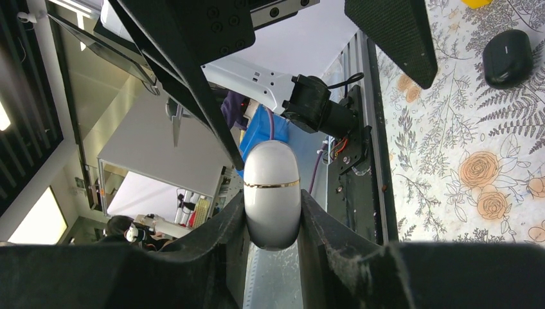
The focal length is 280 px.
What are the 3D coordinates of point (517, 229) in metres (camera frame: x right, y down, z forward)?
(0.204, 0.060, 0.231)

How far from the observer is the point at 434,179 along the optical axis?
328 millimetres

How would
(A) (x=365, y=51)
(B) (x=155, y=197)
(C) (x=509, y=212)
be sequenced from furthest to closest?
(B) (x=155, y=197)
(A) (x=365, y=51)
(C) (x=509, y=212)

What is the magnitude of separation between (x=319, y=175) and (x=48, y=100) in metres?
3.825

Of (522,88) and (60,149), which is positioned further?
(60,149)

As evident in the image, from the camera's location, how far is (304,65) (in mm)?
815

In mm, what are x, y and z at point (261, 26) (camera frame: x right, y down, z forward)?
(-8, -80, 168)

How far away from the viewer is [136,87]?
3315mm

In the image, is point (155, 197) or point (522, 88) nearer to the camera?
point (522, 88)

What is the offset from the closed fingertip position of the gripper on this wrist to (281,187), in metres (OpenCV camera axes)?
(0.003, -0.008, -0.048)

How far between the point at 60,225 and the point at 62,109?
6.880 feet

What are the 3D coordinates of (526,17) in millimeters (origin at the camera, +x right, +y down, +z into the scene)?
(268, -150, 294)

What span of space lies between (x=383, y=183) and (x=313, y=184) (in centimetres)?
22.4

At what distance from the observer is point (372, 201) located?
0.415 metres

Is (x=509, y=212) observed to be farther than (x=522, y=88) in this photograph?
No

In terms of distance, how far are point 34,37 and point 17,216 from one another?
7.182 ft

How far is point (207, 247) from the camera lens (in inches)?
2.74

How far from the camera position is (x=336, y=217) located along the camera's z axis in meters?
0.484

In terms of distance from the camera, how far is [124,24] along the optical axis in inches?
5.16

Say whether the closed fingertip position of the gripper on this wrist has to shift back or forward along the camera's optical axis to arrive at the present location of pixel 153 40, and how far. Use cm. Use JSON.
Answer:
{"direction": "back", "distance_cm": 4.7}

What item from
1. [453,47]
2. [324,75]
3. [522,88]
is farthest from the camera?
[324,75]

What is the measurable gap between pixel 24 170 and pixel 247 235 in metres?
4.468

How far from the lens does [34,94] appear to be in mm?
2922

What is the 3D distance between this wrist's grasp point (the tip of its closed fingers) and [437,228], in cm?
24.0

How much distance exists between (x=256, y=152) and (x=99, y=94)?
4.048 meters

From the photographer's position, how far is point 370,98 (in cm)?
53.0

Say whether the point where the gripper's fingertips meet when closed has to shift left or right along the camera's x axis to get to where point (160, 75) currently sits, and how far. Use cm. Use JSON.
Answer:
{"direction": "left", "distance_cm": 6.3}
